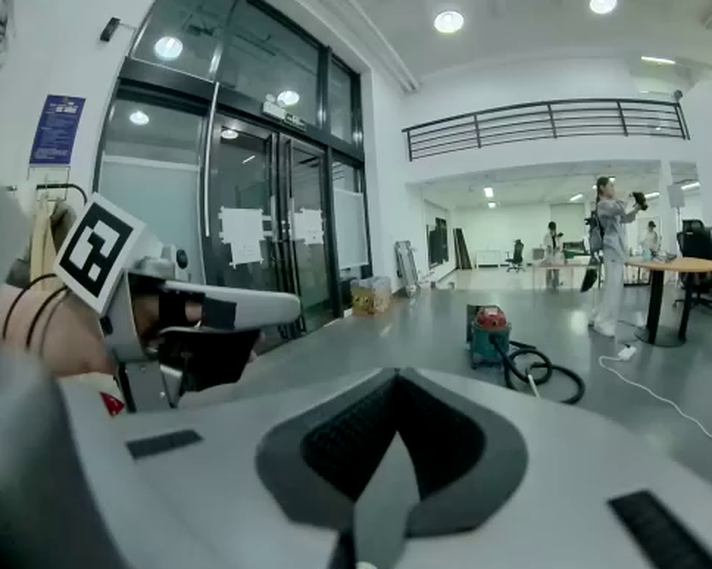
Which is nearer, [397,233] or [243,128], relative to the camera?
[243,128]

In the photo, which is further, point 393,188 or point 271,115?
point 393,188

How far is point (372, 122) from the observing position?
11.057ft

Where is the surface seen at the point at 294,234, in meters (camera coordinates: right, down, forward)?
(-0.735, -0.581, 2.608)

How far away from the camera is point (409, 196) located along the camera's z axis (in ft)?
15.138

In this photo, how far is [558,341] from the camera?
1.596m

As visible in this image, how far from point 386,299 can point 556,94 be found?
522.6 centimetres

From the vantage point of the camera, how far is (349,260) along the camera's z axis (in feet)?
11.624

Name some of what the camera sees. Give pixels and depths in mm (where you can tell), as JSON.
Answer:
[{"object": "table", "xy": [677, 272]}, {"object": "person", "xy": [608, 253]}, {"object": "hose", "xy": [547, 374], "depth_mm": 1194}, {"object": "vacuum cleaner", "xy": [487, 335], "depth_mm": 1550}]

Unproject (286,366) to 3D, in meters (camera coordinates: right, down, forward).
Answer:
(-0.664, 0.772, 2.066)

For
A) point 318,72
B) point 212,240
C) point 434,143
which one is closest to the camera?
point 212,240

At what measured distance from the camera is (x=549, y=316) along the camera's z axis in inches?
85.24

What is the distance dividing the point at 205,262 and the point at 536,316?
3.700 meters

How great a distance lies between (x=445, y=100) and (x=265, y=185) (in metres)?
4.317

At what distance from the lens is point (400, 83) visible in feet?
12.512

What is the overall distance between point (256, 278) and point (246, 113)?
1.754 metres

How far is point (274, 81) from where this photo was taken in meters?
2.196

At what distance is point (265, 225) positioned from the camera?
2339 mm
